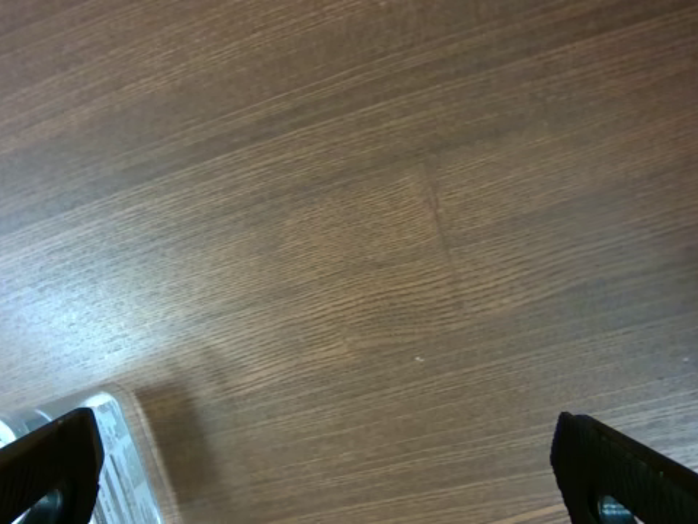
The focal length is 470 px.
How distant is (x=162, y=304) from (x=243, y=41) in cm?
18.3

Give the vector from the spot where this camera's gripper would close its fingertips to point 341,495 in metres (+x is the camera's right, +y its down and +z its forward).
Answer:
(-0.003, 0.112, 0.201)

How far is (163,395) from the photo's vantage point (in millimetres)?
308

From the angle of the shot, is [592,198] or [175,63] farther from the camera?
[175,63]

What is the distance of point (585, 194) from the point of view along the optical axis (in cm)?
28.8

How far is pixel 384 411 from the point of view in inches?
11.61

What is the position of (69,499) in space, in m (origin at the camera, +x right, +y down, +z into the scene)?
(-0.050, 0.042, 0.082)

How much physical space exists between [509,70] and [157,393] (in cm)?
30.6

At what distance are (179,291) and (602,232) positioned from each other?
269 millimetres

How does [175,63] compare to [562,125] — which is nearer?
[562,125]

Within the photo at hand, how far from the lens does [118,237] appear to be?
314mm

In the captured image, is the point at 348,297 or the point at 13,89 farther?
the point at 13,89

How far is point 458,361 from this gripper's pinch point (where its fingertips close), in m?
0.211

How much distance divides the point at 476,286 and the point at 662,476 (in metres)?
0.228

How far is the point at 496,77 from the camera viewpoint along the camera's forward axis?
29.5cm

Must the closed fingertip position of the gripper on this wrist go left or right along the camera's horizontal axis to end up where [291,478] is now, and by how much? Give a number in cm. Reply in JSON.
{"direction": "left", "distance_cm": 3.4}

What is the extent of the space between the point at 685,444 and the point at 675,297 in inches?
3.40

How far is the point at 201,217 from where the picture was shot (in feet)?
1.013

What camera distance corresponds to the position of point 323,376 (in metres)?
0.299

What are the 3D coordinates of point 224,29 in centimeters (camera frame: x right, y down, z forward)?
(-8.3, -15.5, 31.1)

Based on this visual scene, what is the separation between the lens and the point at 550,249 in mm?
289

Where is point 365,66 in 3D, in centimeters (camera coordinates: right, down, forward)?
(1.1, -12.6, 30.2)

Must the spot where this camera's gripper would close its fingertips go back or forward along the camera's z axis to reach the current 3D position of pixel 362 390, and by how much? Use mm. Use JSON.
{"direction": "forward", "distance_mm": 202}

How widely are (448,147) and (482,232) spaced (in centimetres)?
5.7

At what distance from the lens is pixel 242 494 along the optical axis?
0.301 meters
